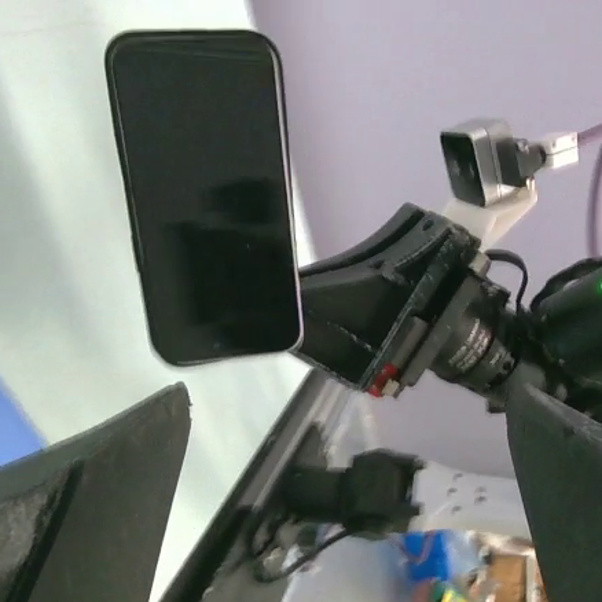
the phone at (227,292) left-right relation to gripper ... left
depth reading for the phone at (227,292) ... 24.7 centimeters
